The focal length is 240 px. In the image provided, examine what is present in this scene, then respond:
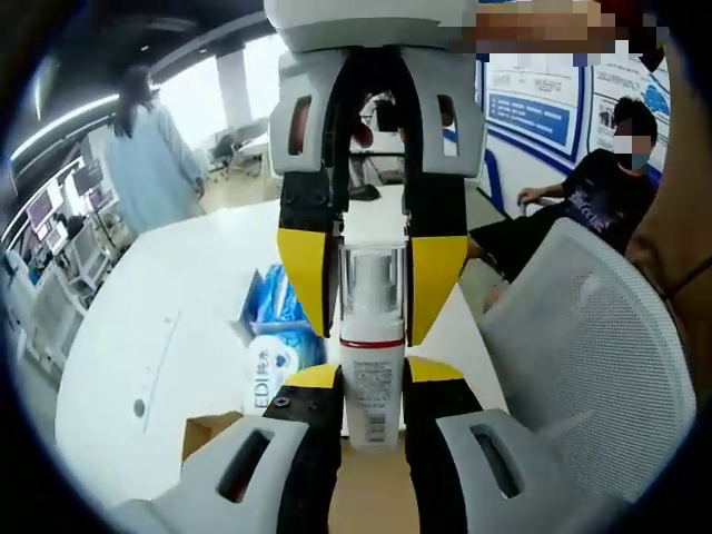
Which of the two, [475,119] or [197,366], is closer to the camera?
[475,119]

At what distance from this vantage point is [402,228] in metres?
0.54

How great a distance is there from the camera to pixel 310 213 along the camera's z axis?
8.2 centimetres

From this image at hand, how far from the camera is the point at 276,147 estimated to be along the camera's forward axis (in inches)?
3.14

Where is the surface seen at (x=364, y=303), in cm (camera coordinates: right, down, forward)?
(-0.1, 1.7, 8.8)

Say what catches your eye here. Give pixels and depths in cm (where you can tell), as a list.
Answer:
- white worktop [167,324]: 35.4 cm
- blue tissue pack [270,334]

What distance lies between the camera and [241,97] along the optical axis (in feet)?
10.65

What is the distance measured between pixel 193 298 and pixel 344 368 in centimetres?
48.6

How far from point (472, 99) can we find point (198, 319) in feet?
1.66

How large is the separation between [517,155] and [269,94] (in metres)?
4.23

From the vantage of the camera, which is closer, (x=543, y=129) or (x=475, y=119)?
(x=475, y=119)

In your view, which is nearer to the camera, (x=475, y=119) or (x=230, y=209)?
(x=475, y=119)

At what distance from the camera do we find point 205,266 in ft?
1.61

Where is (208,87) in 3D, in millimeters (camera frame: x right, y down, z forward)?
(-3026, -3296, 2861)

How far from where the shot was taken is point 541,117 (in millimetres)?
1057

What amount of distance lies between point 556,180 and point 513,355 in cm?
149.0

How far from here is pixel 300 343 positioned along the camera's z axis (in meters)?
0.27

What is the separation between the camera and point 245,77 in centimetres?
302.8
